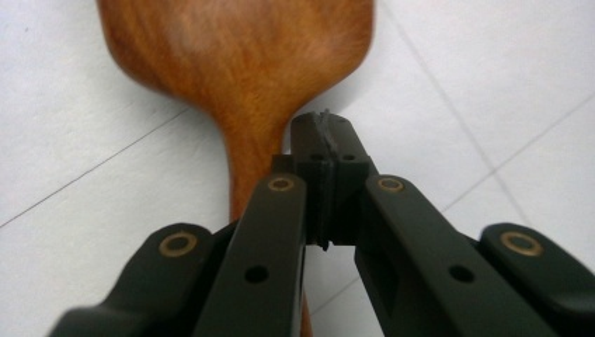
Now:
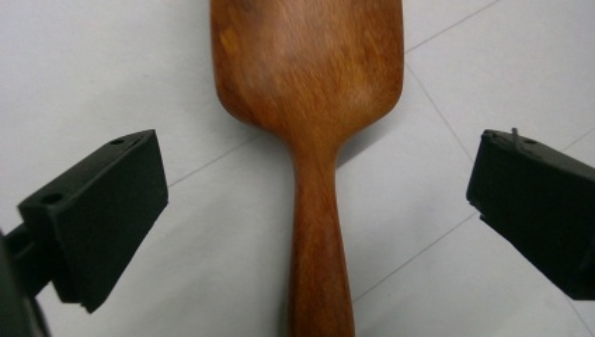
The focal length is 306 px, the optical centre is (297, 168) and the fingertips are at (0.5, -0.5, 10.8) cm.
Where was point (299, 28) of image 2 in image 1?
out of view
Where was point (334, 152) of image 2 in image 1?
[279, 128]
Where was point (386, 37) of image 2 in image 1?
out of view
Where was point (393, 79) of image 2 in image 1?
[359, 21]
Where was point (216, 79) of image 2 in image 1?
[104, 27]
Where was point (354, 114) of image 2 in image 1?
[303, 74]
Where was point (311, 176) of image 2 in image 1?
[247, 162]
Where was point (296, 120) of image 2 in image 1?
[220, 84]
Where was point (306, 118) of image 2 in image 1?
[234, 82]
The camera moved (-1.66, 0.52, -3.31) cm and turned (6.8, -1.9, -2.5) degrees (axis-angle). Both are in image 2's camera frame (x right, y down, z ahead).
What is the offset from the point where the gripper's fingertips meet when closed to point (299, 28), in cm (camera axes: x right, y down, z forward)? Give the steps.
Same point in image 1: out of view, so can't triangulate
Depth by eye ~ 9.6 cm
Right of the camera = (x - centre x) * depth / focal length = (299 - 297) * 9.6 / 306 = 0.1 cm
Down from the camera = (y - centre y) * depth / focal length = (28 - 168) * 9.6 / 306 = -4.4 cm
Offset = (right, down, depth) - fingertips = (0.1, -4.4, 9.6) - (0.5, -0.5, 10.8) = (-0.4, -3.9, -1.2) cm
If I closed now, would that point be between the fingertips? no
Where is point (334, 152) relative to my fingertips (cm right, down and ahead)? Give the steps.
Same point in image 1: (279, 128)
Lens distortion: small
Without the rotation = (279, 128) rotated by (-6.8, 1.9, 2.5) degrees = (290, 164)
Disparity in x = 290 - 334 = -44 px
Pixels from centre = 290 - 297 = -7 px
Depth = (focal length * move right - pixels from centre * move ahead) / disparity = (306 * (-1.66) - (-7) * (-3.31)) / (-44) = (-507.96 - 23.17) / (-44) = -531.13 / (-44) = 12.1 cm
Right of the camera = (x - centre x) * depth / focal length = (334 - 297) * 12.1 / 306 = 1.5 cm
Down from the camera = (y - centre y) * depth / focal length = (152 - 168) * 12.1 / 306 = -0.6 cm
Offset = (right, down, depth) - fingertips = (1.5, -0.6, 12.1) - (0.5, -0.5, 10.8) = (1.0, -0.1, 1.3) cm
If I closed now, would that point be between the fingertips? maybe
